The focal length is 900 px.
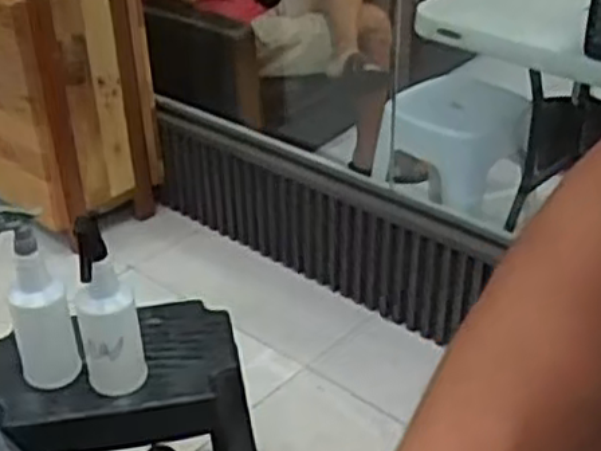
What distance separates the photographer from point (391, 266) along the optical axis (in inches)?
80.15

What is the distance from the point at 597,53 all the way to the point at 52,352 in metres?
1.027

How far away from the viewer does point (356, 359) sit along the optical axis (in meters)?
2.025

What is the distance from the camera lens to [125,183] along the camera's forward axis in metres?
2.428

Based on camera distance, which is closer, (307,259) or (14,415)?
(14,415)

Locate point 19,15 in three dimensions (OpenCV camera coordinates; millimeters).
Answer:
(-646, -482, 2069)

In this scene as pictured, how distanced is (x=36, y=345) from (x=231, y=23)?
1.480m

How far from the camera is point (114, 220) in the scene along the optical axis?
2.494 m

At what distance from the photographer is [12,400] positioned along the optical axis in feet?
4.362

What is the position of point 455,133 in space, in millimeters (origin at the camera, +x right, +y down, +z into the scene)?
(355, -211, 2062)

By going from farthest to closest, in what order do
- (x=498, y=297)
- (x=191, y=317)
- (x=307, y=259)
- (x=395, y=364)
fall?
(x=307, y=259), (x=395, y=364), (x=191, y=317), (x=498, y=297)

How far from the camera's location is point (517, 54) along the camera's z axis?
66.73 inches

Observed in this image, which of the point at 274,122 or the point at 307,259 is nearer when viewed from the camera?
the point at 307,259

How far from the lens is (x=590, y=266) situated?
36.8cm

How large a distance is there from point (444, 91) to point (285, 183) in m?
0.426

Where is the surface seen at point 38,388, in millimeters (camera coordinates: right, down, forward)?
(-394, 245, 1345)

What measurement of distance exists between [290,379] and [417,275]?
1.174 ft

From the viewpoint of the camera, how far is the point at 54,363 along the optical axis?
52.99 inches

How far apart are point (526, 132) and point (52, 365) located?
128.5cm

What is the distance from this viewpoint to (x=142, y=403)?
133.8 cm

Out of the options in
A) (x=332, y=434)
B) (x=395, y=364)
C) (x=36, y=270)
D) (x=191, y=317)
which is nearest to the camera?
(x=36, y=270)

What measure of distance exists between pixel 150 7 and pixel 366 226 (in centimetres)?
90.4

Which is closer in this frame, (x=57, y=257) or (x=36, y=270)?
(x=36, y=270)
